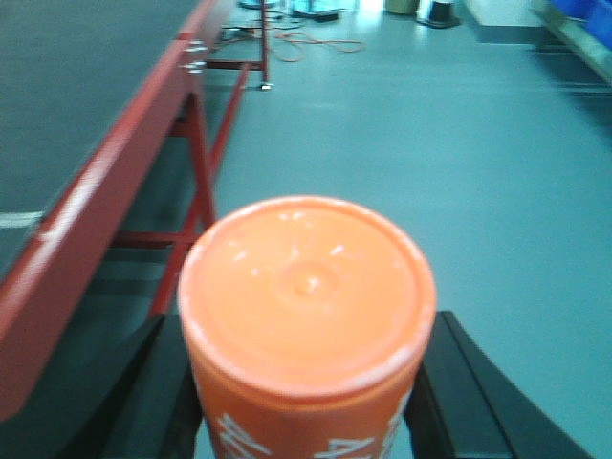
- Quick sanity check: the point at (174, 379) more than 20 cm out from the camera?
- no
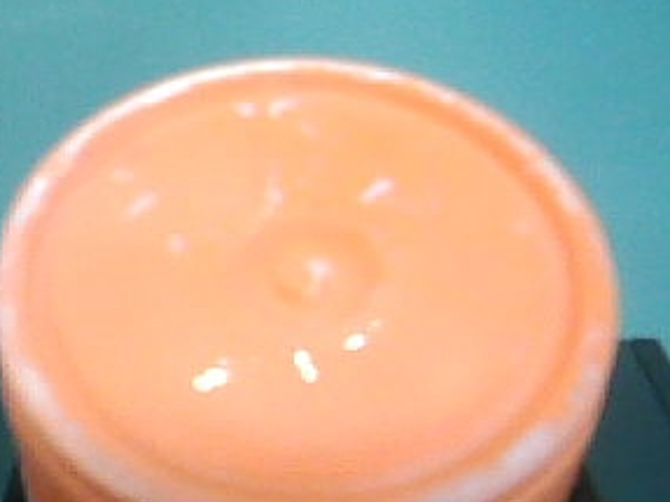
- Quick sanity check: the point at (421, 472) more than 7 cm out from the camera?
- yes
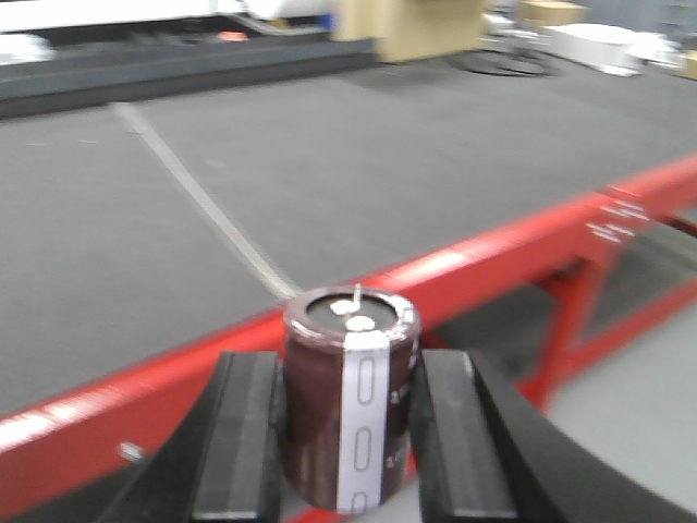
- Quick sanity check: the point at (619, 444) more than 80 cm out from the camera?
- yes
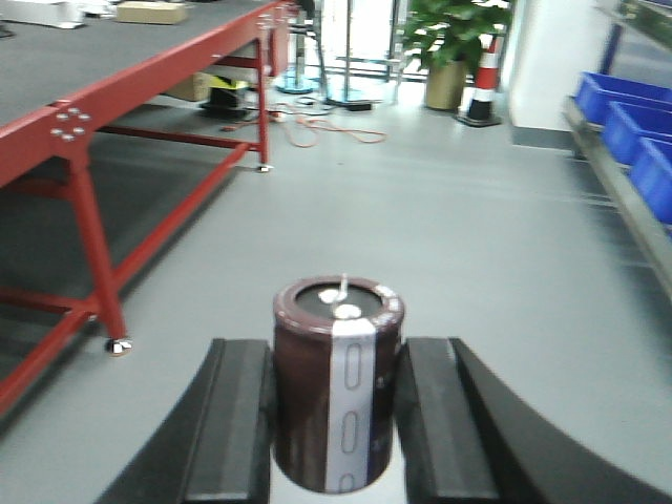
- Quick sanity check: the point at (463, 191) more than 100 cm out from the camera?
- yes
